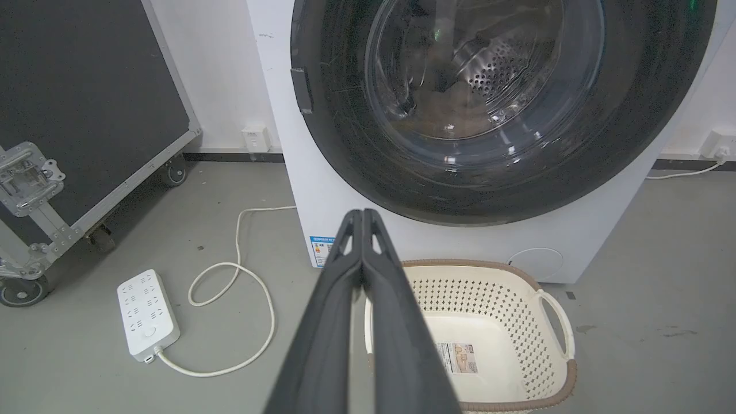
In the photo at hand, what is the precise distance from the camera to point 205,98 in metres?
1.072

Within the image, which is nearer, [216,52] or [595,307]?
[595,307]

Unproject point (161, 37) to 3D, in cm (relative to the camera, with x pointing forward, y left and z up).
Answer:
(92.3, 70.7, 56.3)

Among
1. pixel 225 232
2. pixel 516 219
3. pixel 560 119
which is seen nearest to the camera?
pixel 560 119

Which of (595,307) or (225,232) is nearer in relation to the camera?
(595,307)

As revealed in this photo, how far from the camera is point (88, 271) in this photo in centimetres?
78.5

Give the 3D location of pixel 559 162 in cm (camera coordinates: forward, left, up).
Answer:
(40.4, -27.9, 5.6)

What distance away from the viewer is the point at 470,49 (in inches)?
15.74

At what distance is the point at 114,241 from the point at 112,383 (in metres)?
0.481

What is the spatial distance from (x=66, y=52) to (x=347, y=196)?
31.15 inches

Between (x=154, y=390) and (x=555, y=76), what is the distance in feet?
2.942

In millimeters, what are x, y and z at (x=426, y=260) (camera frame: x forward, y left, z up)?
(541, -112, -116)

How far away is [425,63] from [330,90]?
0.151 meters

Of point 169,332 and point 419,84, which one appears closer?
point 419,84

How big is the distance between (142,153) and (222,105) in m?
0.337

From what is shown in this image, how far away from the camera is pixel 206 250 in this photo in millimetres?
822

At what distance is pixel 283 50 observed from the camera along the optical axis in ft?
1.282

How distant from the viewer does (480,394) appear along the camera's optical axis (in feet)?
1.616

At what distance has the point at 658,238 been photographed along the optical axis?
741 millimetres

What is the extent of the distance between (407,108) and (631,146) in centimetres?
31.5

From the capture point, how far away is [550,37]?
36.6 cm

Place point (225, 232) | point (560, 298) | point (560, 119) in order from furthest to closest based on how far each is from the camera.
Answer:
point (225, 232)
point (560, 298)
point (560, 119)

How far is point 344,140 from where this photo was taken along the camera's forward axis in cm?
44.0
